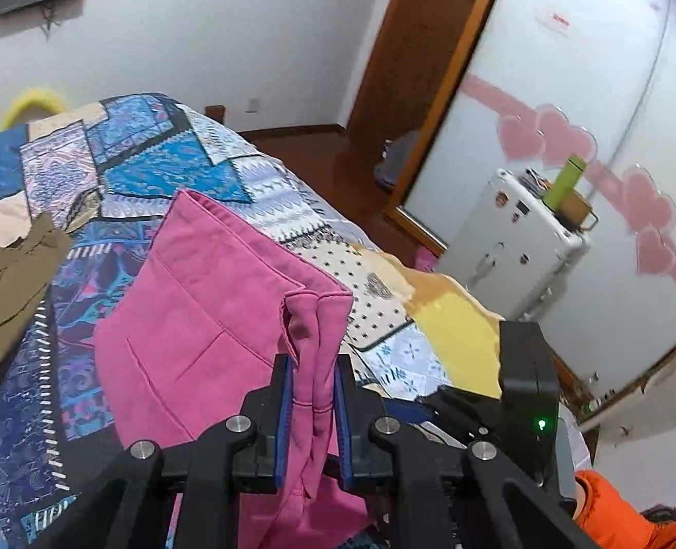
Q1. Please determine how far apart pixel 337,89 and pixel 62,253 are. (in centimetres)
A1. about 228.6 cm

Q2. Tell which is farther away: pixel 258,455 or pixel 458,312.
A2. pixel 458,312

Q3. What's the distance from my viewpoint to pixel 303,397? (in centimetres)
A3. about 10.8 cm

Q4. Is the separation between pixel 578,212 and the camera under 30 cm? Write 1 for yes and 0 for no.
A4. 0

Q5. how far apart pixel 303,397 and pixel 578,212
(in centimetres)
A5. about 96.4 cm

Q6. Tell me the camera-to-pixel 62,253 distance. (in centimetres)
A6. about 29.4 cm

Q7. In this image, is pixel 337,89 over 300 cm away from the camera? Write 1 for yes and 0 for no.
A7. 0

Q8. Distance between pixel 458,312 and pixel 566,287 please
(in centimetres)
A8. about 103.6 cm

